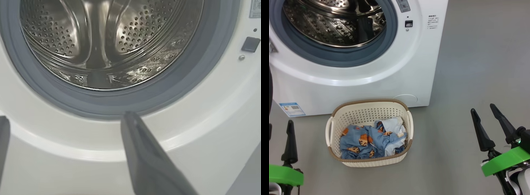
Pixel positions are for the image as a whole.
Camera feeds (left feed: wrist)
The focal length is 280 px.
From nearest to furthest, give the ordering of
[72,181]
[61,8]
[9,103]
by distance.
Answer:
[9,103] → [72,181] → [61,8]

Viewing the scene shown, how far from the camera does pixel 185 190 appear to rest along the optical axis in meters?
0.077

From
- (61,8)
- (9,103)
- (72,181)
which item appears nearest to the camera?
(9,103)

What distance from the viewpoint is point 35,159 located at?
45.9 centimetres

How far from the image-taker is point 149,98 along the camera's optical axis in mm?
459

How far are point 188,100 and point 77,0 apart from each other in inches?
14.19

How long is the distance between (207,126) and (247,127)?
0.212 ft

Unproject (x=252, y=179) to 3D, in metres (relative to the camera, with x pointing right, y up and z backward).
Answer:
(0.336, -0.229, -0.901)

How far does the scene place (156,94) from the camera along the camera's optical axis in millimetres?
458

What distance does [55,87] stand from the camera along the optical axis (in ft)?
1.358

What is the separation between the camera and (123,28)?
70.9 centimetres

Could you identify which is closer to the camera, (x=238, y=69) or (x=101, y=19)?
(x=238, y=69)

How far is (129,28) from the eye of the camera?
0.713m

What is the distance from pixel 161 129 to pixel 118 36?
312mm

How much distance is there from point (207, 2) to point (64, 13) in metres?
0.366

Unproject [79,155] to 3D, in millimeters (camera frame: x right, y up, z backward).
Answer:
(-85, -96, -479)

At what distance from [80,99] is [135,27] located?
336 mm

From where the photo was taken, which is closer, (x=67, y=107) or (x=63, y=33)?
(x=67, y=107)

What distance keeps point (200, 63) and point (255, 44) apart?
7.9 cm

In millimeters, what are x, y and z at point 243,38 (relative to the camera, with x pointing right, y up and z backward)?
(155, 84, -425)

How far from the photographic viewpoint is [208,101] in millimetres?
479

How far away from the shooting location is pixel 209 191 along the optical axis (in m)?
0.586

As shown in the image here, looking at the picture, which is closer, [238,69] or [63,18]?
[238,69]
